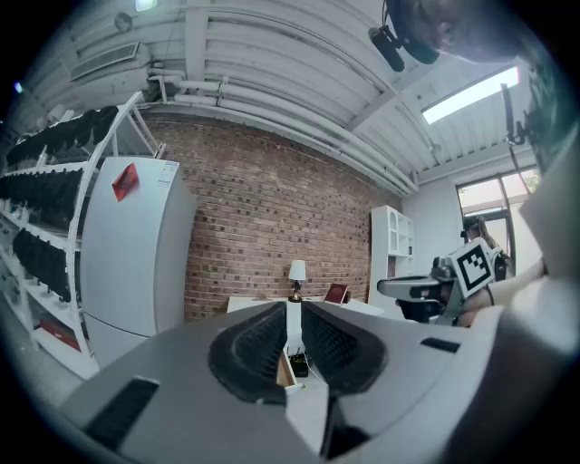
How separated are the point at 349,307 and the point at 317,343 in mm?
1249

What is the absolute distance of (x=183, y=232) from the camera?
0.79 metres

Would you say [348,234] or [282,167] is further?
[348,234]

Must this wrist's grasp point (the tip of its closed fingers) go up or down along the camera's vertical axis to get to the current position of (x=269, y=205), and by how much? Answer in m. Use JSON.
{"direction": "up", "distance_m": 0.310}

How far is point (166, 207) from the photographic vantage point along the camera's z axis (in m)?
0.51

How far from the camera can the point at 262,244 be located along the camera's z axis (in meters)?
1.25

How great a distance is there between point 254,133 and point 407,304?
1.81 metres

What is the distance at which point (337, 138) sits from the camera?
1.44 m

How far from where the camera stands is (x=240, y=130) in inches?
50.33

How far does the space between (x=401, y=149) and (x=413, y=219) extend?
1371mm

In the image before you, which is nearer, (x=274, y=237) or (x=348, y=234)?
(x=274, y=237)

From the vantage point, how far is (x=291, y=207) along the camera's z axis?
4.619 ft

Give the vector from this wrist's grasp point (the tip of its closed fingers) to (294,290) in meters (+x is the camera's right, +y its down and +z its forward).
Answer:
(0.023, 0.538, 1.203)

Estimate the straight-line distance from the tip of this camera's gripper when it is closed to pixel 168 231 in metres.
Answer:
0.78

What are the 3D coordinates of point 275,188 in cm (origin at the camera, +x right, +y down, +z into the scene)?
(-16.3, -44.5, 136.0)

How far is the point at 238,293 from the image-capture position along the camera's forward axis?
3.627ft

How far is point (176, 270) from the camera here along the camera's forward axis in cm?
71.0

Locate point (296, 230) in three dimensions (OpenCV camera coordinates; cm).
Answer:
(6.0, -0.9, 140.2)

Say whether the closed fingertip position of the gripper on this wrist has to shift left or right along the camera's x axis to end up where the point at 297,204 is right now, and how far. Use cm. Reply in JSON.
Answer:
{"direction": "right", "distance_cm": 6.4}

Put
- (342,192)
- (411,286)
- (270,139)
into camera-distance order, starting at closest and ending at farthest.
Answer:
1. (411,286)
2. (270,139)
3. (342,192)

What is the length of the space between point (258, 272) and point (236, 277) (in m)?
0.20

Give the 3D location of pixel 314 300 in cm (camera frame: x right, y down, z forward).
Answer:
(23.4, 67.5, 124.9)

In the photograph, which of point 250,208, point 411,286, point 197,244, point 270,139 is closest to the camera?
point 411,286

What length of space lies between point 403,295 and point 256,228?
1185 mm

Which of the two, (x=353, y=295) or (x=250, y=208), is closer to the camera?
(x=250, y=208)

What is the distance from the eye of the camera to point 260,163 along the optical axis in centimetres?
132.8

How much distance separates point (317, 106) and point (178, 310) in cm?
247.5
